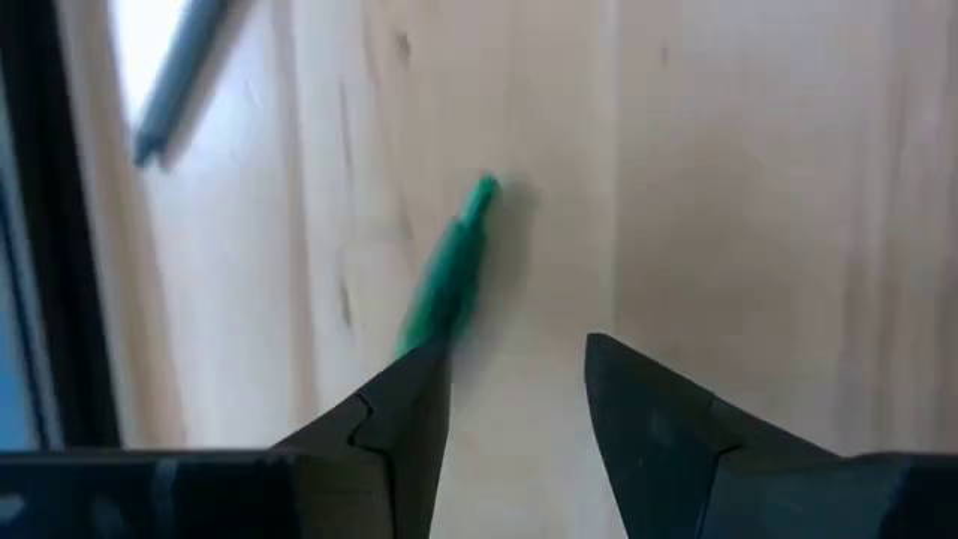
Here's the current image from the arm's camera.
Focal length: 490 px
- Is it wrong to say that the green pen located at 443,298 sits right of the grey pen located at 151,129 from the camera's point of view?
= no
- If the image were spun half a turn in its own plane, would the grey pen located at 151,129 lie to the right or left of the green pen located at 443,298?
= right
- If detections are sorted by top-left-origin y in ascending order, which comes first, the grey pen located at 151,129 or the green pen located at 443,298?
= the grey pen
